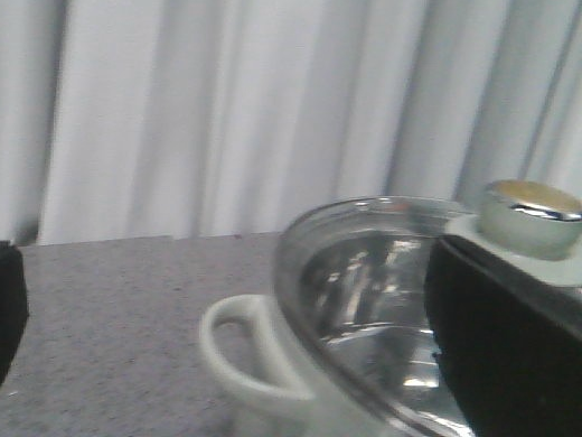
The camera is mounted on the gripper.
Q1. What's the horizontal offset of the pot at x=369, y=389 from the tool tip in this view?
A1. It comes to 0.056 meters right.

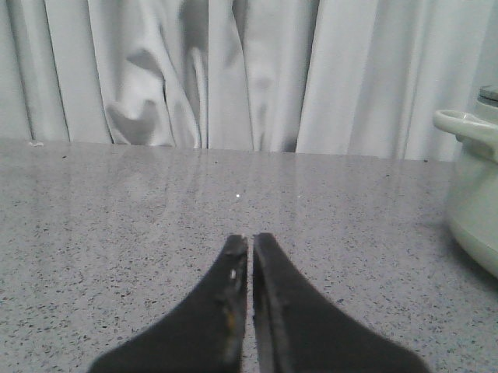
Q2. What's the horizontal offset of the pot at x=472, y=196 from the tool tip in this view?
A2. It comes to 0.174 meters right.

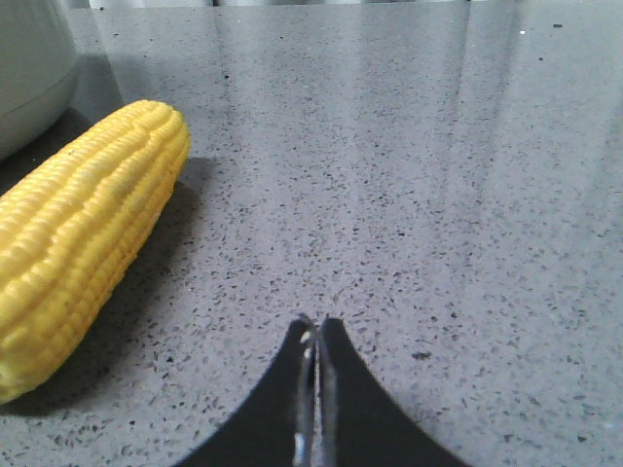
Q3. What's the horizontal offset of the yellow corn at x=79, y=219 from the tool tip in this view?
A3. It comes to 0.077 meters left.

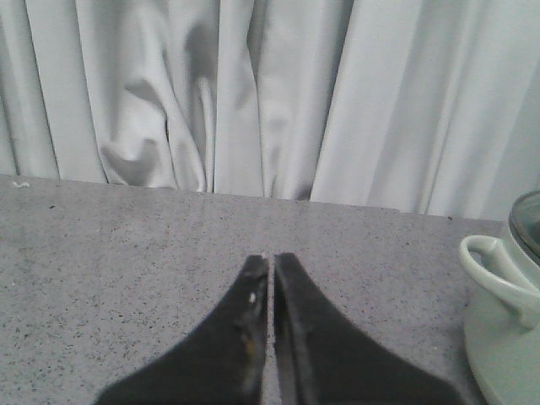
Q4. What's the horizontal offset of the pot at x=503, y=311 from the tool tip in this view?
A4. It comes to 0.161 meters right.

